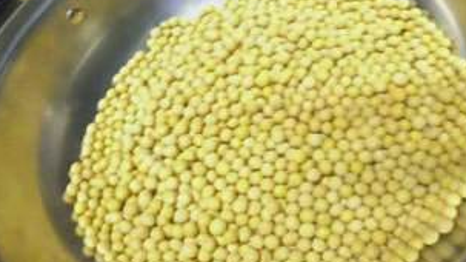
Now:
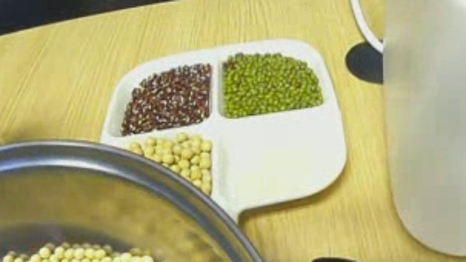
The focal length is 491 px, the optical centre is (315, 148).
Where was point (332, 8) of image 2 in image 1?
out of view
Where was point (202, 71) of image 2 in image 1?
out of view
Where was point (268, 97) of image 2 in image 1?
out of view
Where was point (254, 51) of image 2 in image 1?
out of view
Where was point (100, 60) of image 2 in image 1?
out of view
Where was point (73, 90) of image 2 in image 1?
out of view
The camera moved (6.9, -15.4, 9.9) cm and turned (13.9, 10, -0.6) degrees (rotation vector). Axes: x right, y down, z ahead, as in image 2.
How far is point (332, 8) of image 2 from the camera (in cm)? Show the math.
In image 1: out of view, so can't triangulate
Depth: about 46.9 cm
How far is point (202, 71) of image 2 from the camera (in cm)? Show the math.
In image 1: out of view, so can't triangulate
Depth: about 37.2 cm
